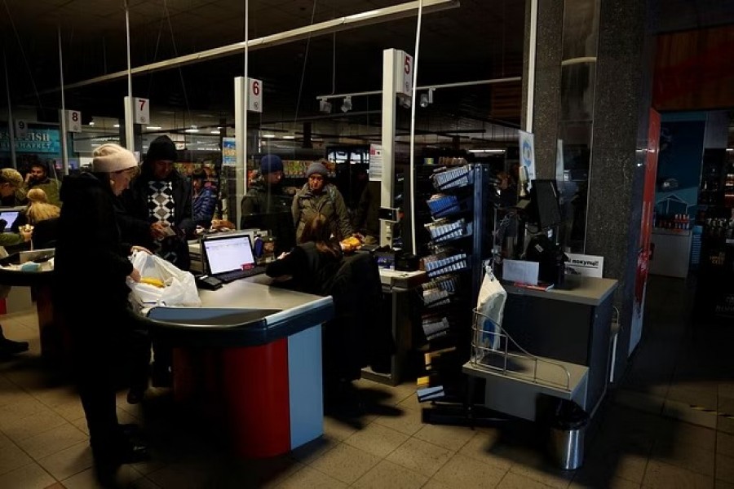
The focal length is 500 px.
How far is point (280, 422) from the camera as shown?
2602 mm

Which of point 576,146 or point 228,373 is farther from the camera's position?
point 576,146

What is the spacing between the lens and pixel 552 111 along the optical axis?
3.53 meters

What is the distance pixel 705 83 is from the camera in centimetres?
618

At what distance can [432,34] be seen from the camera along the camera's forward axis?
7414 mm

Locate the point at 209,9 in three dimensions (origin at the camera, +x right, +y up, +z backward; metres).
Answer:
(-2.01, 2.99, -6.41)

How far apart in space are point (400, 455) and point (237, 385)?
3.06ft

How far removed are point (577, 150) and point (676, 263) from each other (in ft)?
16.7

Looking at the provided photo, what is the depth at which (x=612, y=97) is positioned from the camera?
329cm

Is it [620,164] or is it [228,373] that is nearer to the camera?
[228,373]

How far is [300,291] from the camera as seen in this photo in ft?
9.79

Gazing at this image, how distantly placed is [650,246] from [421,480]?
10.9 ft

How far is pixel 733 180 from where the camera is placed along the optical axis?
8.98m

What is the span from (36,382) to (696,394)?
4.60 metres

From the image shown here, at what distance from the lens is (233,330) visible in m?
2.24

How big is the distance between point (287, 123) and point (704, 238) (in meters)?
12.4

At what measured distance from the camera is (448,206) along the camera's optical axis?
276 cm

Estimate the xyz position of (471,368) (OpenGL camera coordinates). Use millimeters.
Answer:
(529, -628, -2547)

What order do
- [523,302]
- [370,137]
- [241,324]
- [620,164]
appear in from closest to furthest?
[241,324]
[523,302]
[620,164]
[370,137]

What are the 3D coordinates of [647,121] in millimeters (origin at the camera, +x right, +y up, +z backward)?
(1917, 840, -3451)

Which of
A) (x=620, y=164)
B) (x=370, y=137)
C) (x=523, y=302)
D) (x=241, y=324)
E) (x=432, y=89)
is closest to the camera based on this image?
(x=241, y=324)

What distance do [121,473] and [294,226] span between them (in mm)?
2460

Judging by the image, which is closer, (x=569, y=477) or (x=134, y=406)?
(x=569, y=477)
